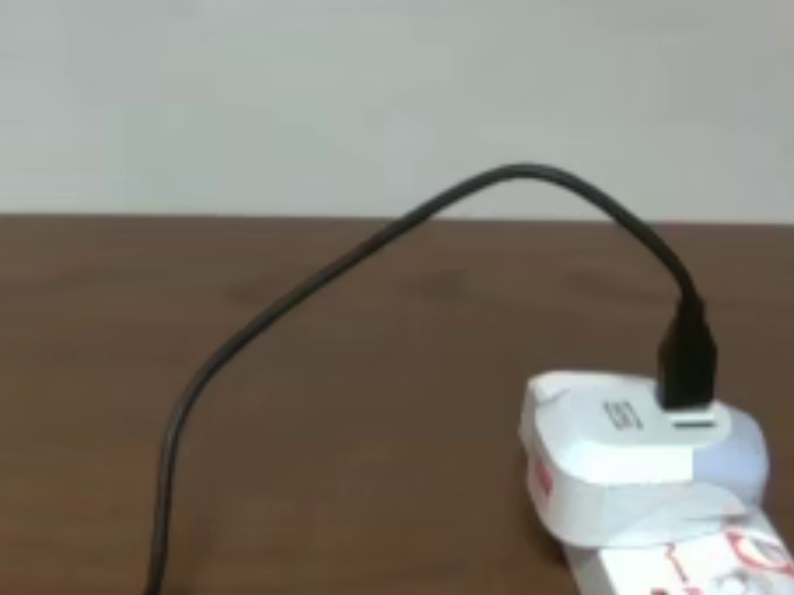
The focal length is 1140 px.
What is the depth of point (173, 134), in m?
0.594
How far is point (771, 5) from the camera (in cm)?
57.0
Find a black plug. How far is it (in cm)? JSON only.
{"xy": [690, 348], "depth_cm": 33.8}
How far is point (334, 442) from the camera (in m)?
0.434
